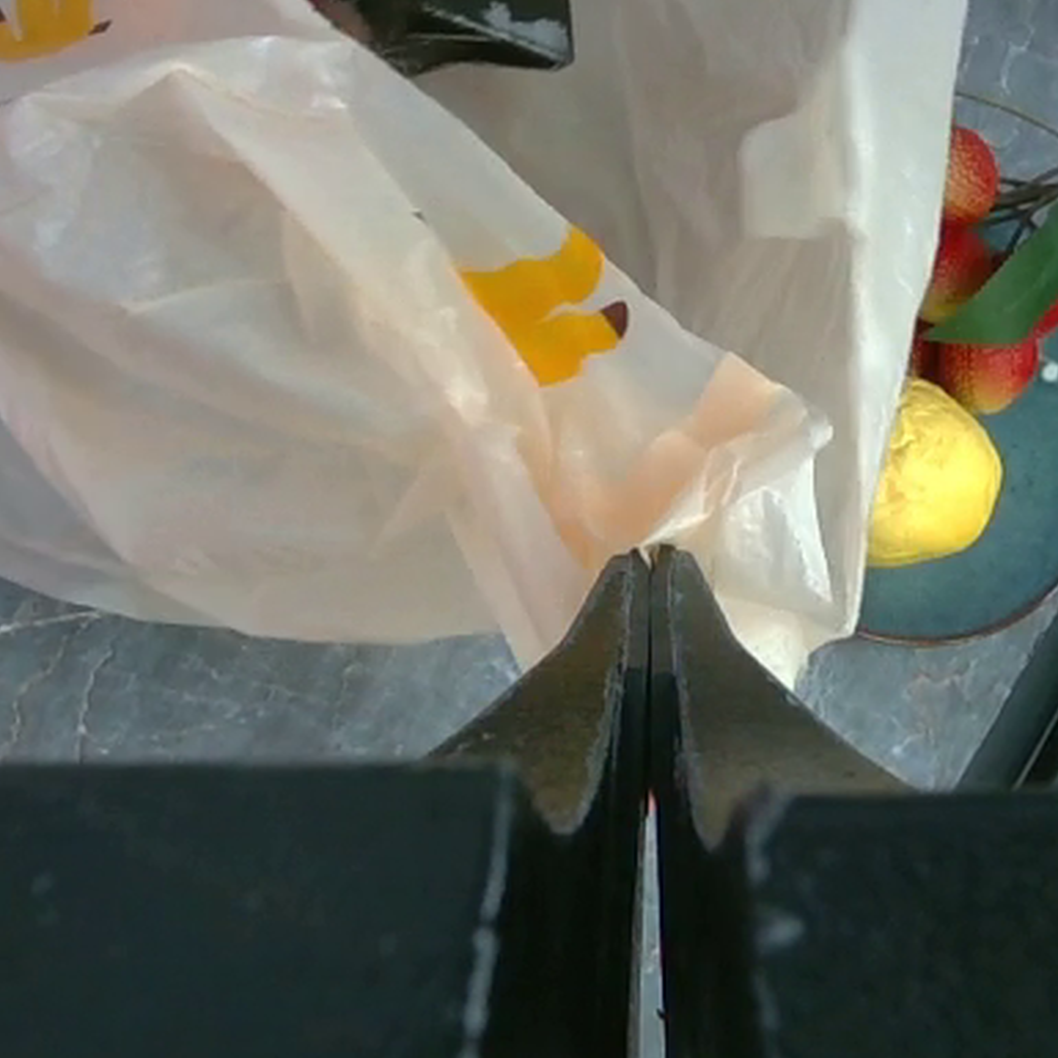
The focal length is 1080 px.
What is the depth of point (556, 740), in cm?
8.4
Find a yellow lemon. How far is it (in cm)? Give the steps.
Pixel: (938, 490)
Endpoints: (918, 562), (960, 406)
Size in pixels = sqrt((960 - 918)^2 + (562 - 406)^2) = 162 px
True size ≈ 5.8 cm
Distance from the camera = focal length * true size / size in pixels = 1080 * 5.8 / 162 = 38.7 cm
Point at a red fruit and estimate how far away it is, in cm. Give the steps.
Pixel: (982, 375)
Endpoints: (941, 380), (1034, 374)
Size in pixels = sqrt((1034 - 941)^2 + (380 - 374)^2) = 93 px
True size ≈ 3.7 cm
Distance from the camera = focal length * true size / size in pixels = 1080 * 3.7 / 93 = 43.0 cm
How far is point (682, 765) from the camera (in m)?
0.08
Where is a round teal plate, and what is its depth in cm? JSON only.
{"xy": [1053, 438], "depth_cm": 47.2}
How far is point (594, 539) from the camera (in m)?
0.17
